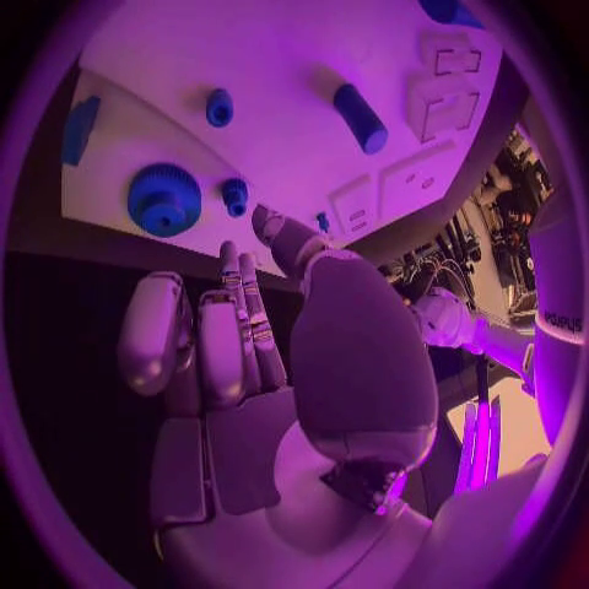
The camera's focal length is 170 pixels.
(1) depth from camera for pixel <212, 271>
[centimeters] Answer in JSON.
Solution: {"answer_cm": 25.2}
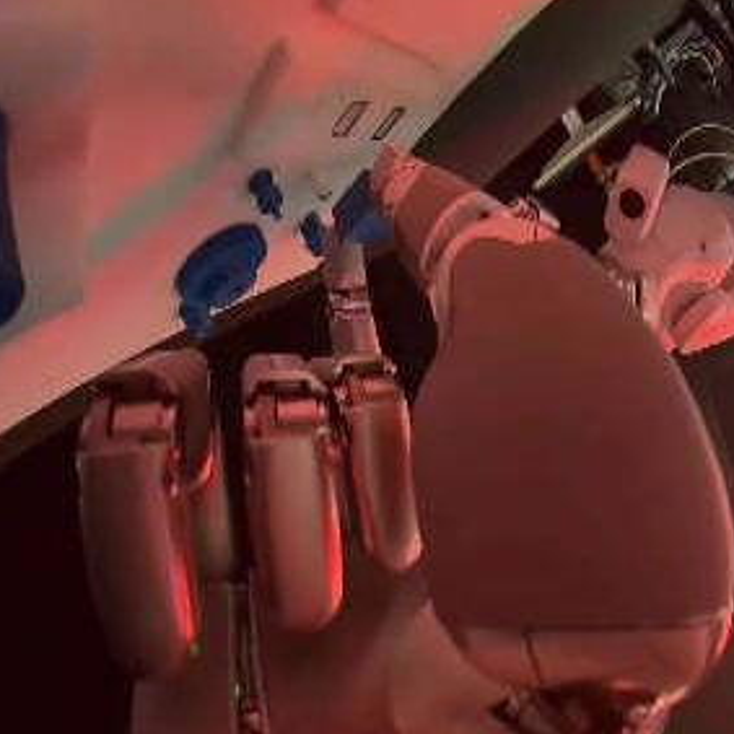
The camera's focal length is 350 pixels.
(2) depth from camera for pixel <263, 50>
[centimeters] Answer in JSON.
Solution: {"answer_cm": 10.4}
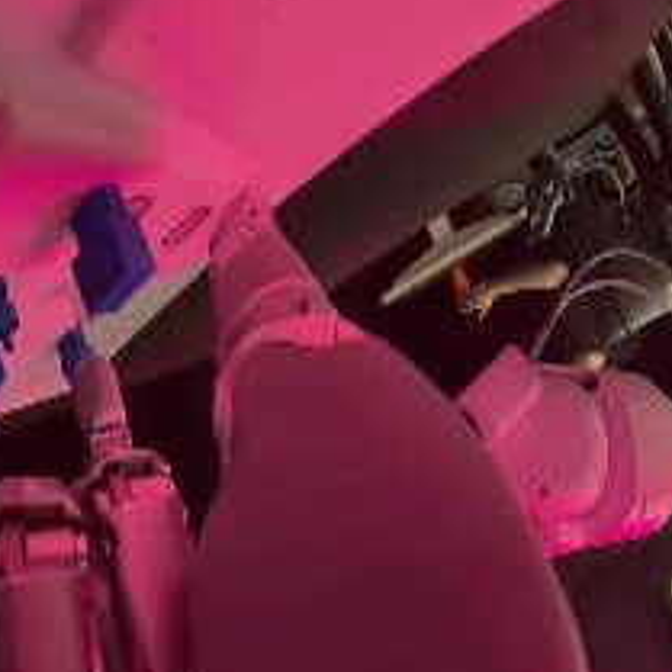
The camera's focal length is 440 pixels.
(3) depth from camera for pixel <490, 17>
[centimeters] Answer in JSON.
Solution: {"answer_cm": 16.6}
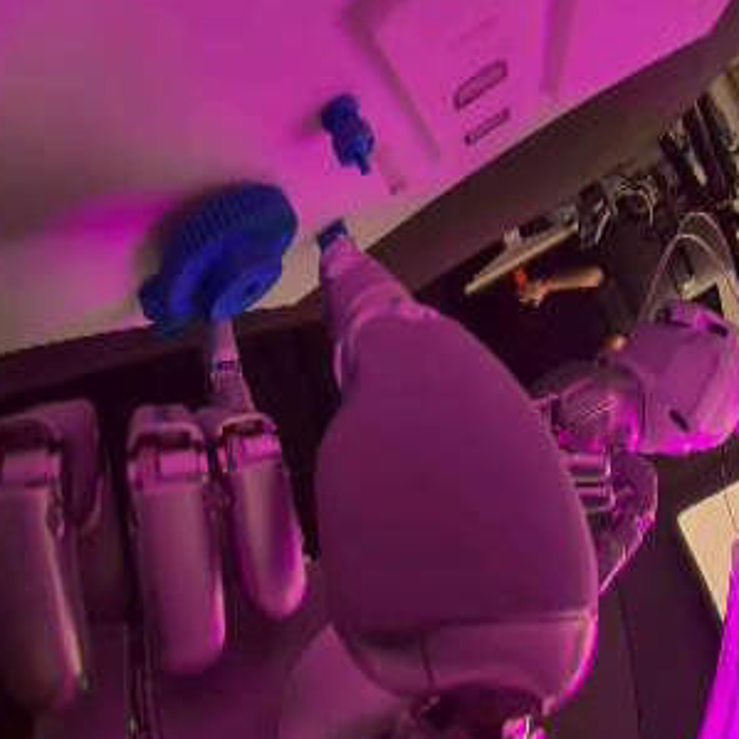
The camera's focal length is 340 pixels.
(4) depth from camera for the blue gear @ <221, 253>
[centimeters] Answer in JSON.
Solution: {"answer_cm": 11.4}
